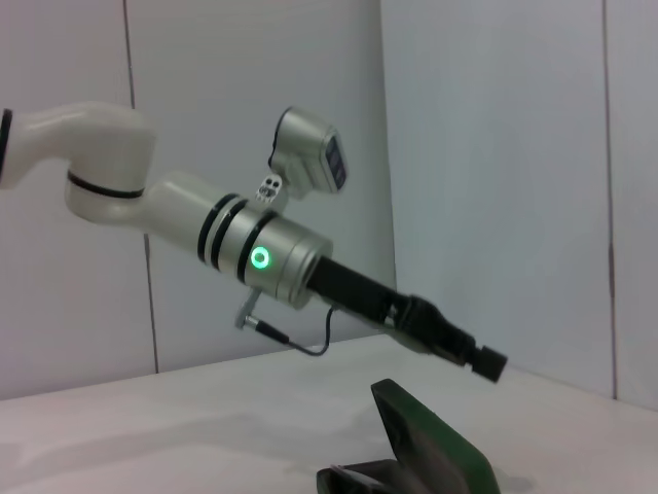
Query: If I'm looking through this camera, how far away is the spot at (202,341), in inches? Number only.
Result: 35.2
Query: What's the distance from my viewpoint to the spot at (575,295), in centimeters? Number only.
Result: 67.5
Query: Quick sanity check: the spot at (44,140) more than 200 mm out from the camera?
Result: yes
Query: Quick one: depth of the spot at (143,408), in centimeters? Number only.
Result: 71.4
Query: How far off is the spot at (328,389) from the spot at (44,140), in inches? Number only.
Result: 17.4
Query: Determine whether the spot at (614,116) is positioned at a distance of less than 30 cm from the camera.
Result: no
